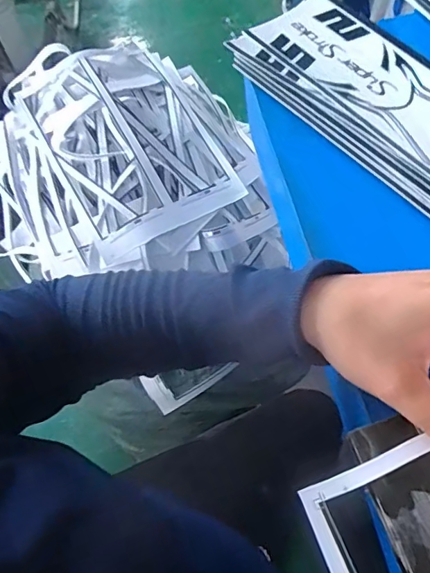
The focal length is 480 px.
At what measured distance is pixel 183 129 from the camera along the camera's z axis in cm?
75.9

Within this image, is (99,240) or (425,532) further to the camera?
(99,240)

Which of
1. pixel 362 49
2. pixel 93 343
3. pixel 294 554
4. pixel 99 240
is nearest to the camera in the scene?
pixel 93 343

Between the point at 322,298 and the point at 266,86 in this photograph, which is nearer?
the point at 322,298

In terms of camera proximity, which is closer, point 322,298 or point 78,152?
point 322,298

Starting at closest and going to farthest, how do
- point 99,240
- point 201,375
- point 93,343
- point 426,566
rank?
point 426,566
point 93,343
point 99,240
point 201,375

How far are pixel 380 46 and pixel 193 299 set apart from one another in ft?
0.958

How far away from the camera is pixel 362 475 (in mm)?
251

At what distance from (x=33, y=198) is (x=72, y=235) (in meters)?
0.116

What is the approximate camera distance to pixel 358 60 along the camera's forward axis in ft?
1.390

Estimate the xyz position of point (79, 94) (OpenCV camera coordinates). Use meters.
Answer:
(-0.201, -0.289, 0.740)

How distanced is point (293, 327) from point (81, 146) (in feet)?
1.847

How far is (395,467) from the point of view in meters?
0.248

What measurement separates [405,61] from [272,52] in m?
0.120

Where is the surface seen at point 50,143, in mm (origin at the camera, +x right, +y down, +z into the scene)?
(-242, -215, 743)

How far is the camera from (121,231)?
0.679 m

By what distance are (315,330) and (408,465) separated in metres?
0.086

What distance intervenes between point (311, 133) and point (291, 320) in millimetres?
293

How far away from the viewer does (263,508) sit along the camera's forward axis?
57.1cm

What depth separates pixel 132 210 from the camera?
696 mm

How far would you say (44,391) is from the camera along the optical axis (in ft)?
1.248

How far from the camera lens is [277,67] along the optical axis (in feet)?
1.430

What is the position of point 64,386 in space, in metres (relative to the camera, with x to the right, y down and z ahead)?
(-0.115, 0.077, 0.390)
